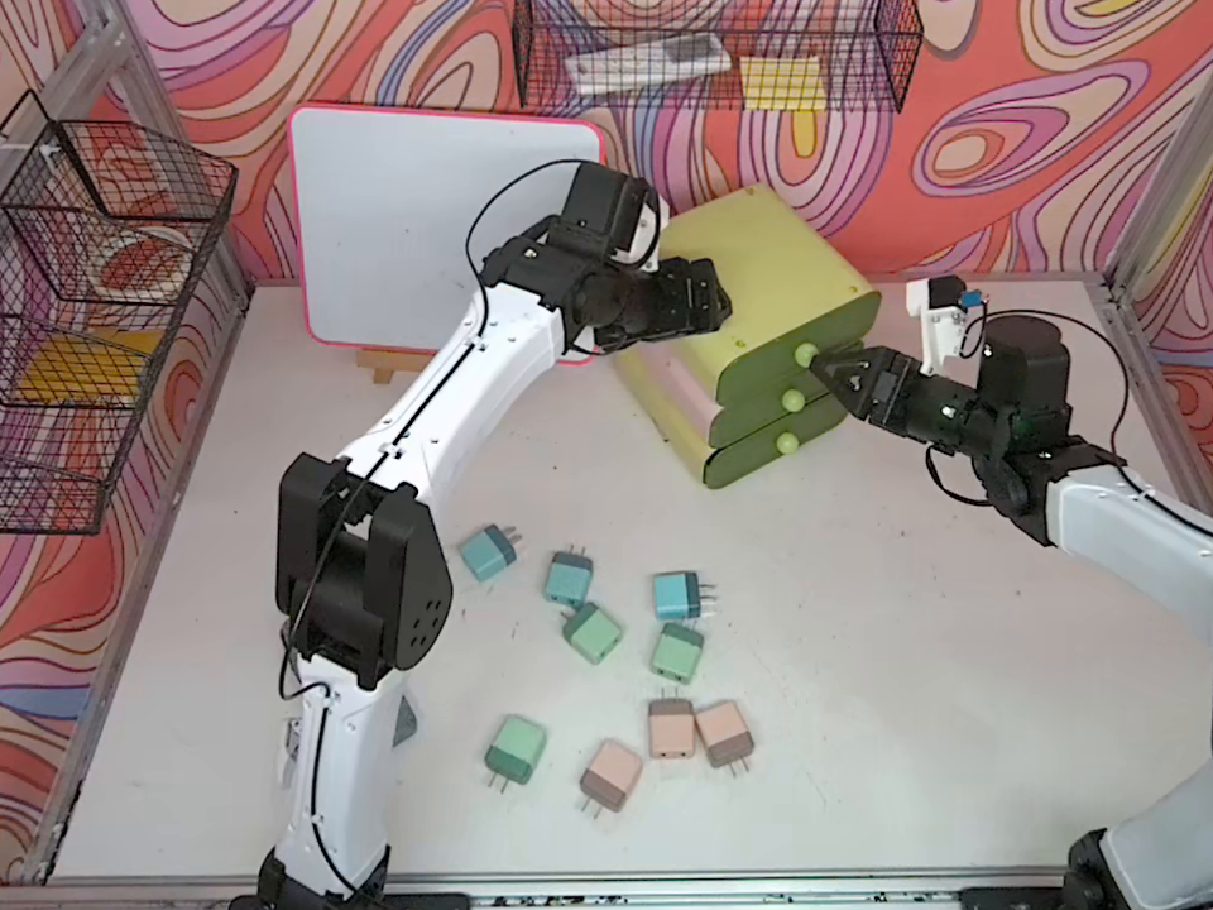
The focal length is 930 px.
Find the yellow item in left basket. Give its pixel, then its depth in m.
(62, 370), 0.732 m
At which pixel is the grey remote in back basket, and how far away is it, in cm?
(696, 51), 89.7 cm
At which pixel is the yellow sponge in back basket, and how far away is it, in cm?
(770, 75), 92.0 cm
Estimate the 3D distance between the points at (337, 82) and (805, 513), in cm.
71.0
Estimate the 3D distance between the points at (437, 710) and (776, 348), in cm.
46.5
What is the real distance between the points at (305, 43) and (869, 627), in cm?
85.3
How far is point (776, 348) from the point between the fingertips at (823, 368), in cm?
5.1
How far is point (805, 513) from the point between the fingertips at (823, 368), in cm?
21.1
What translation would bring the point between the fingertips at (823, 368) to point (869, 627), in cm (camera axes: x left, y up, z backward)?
-5.5, -25.8, -4.2
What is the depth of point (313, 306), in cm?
108.6
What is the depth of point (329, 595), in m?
0.559
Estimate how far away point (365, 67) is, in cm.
102.7
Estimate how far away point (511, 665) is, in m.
0.913
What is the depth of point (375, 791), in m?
0.645
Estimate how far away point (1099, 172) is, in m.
1.144
